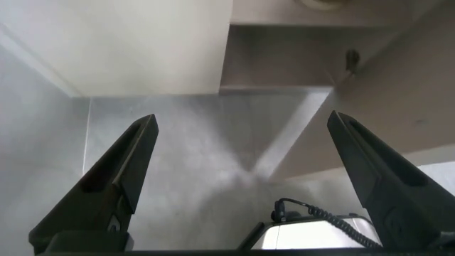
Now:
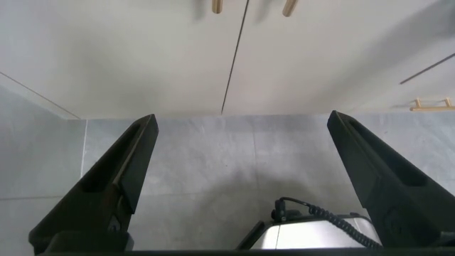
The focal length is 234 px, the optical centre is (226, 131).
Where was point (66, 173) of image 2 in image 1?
[70, 146]
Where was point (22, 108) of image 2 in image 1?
[31, 77]
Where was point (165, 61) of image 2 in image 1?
[165, 26]
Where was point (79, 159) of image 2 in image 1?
[82, 136]
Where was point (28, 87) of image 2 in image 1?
[38, 54]
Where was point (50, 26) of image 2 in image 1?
out of view
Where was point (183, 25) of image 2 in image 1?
out of view
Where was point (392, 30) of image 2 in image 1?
out of view
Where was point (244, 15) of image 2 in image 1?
out of view
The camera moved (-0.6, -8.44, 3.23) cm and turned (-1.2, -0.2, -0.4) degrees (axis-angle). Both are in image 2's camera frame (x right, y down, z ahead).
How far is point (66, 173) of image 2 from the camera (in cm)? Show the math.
Match in image 1: (70, 146)
Lens distortion: small
With the camera's turn undone = (70, 146) rotated by (1.2, 0.2, 0.4) degrees = (71, 140)
Parallax in y = 140 - 173 = -33 px
Pixels from centre = 140 - 131 = 9 px
Depth = (focal length * move down - pixels from centre * move ahead) / parallax = (234 * (-8.44) - 9 * 3.23) / (-33) = (-1974.96 - 29.07) / (-33) = -2004.03 / (-33) = 60.7 cm
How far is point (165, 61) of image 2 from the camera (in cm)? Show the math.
Match in image 1: (165, 26)
Lens distortion: small
With the camera's turn undone = (165, 26) rotated by (1.2, 0.2, 0.4) degrees = (166, 20)
Parallax in y = 20 - 61 = -41 px
Pixels from centre = 20 - 131 = -111 px
Depth = (focal length * move down - pixels from centre * move ahead) / parallax = (234 * (-8.44) - (-111) * 3.23) / (-41) = (-1974.96 - (-358.53)) / (-41) = -1616.43 / (-41) = 39.4 cm
